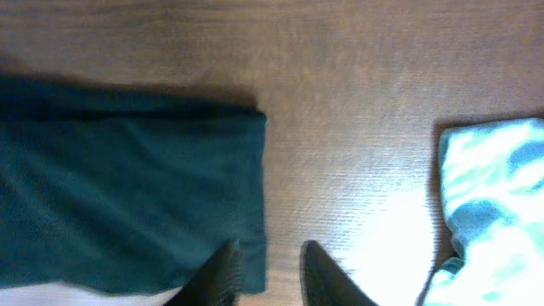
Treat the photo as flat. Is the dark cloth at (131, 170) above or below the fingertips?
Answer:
Above
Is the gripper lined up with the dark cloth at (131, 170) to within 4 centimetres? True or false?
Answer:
False
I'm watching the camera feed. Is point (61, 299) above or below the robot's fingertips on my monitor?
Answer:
Below
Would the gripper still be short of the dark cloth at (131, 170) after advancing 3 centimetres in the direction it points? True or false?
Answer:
True
